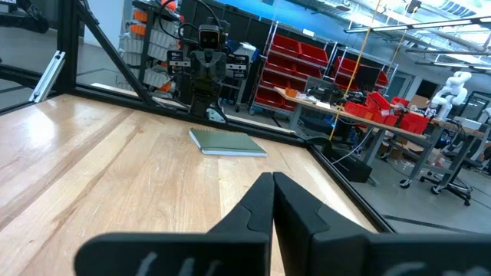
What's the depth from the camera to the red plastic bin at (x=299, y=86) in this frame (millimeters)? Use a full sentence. From the viewpoint of this photo, the red plastic bin at (x=299, y=86) is 4426mm away.
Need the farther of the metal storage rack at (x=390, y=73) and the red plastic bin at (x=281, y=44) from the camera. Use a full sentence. Looking at the metal storage rack at (x=390, y=73) and the red plastic bin at (x=281, y=44), the one further back is the metal storage rack.
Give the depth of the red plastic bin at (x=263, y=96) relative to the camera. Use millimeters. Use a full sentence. The red plastic bin at (x=263, y=96) is at a depth of 4460mm.
